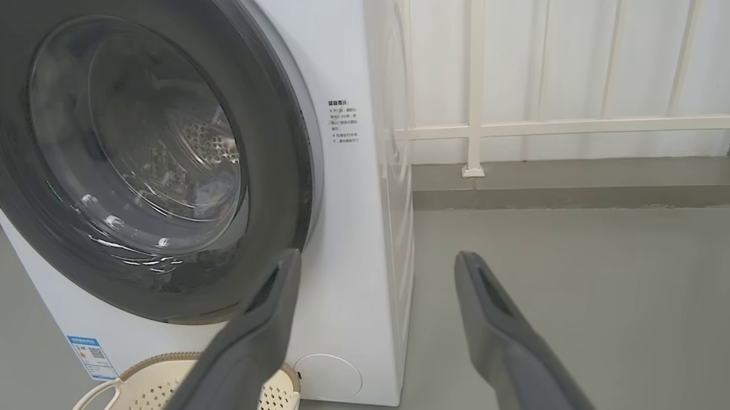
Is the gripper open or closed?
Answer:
The gripper is open.
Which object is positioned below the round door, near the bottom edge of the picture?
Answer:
A cream-coloured perforated basket
How far apart are the white railing at (612,124) and pixel (384,12) in real space, point to point, in meters? A rough figure will do.
Answer:
0.97
Depth to the white railing at (612,124), please. Report lengths in meters. A rough figure will do.
Answer:
1.11
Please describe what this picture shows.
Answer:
The picture shows a gripper's two grey fingers in front of a white front-loading appliance with a round glass door, with a perforated basket below it and a pale railing in the background.
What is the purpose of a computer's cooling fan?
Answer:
A cooling fan moves air through the computer to prevent its components from overheating.
